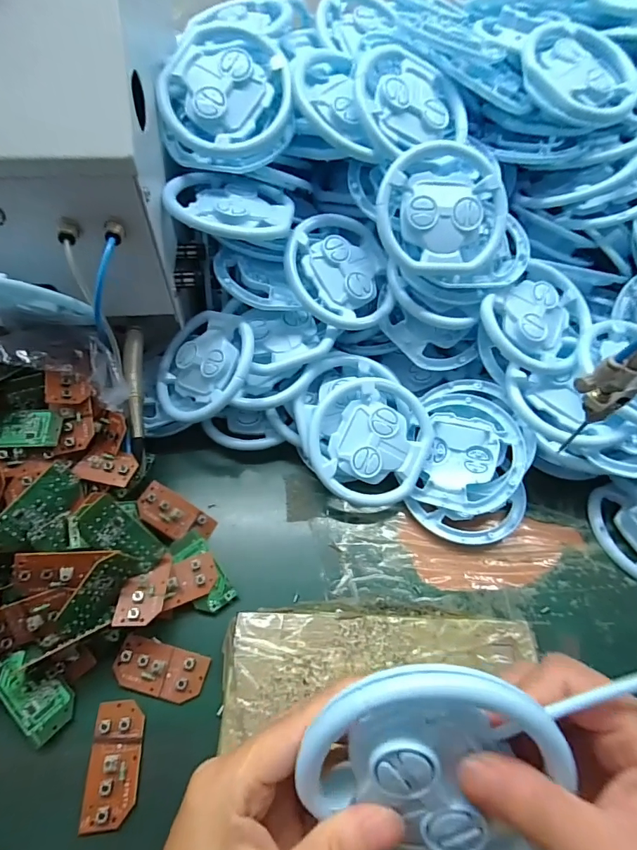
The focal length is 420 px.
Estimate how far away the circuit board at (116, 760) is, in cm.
25.3
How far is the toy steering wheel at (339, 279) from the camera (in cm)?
36.3
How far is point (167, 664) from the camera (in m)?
0.278
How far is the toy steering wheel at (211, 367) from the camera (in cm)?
35.7
